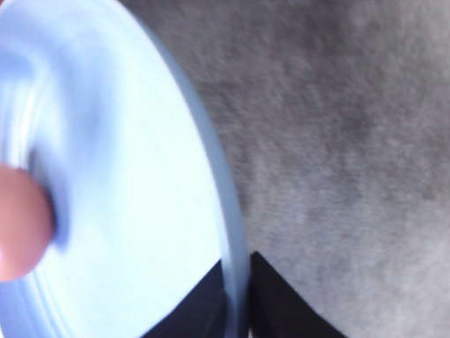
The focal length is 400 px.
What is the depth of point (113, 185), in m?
0.166
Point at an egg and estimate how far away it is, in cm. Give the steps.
Location: (1, 209)
Edge pixels: (2, 164), (2, 280)
Apparent size = 280 - 164 = 116 px
Real size ≈ 5.4 cm
Depth = focal length × real size / apparent size = 400 × 5.4 / 116 = 18.6 cm
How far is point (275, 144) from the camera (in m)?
0.187
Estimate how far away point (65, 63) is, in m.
0.172
